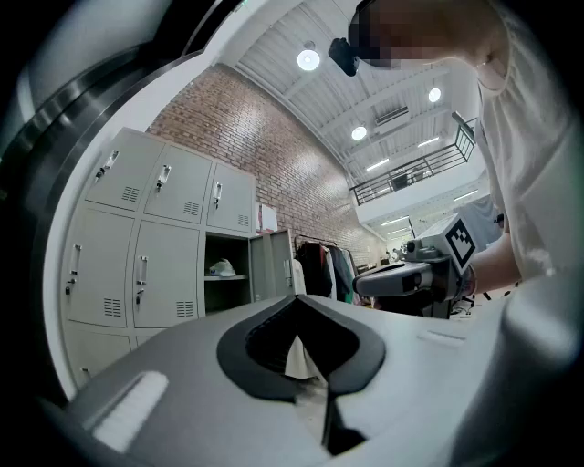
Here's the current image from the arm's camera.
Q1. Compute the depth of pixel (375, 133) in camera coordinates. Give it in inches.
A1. About 169.3 in.

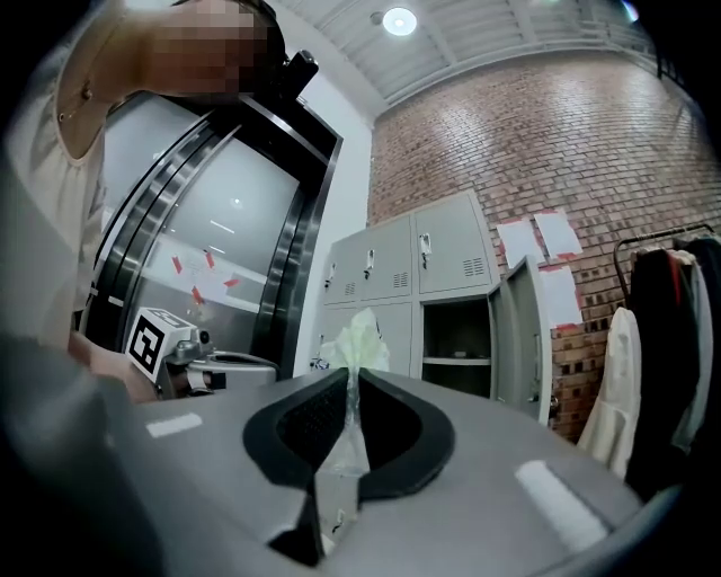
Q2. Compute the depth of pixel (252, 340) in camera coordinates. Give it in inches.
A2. About 34.2 in.

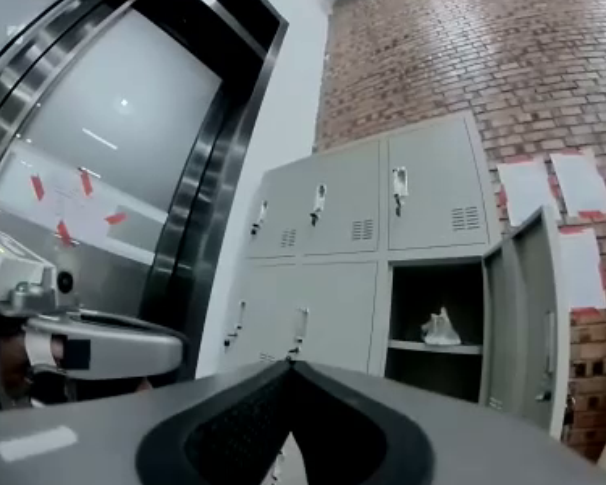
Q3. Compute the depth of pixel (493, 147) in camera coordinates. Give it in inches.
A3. About 36.8 in.

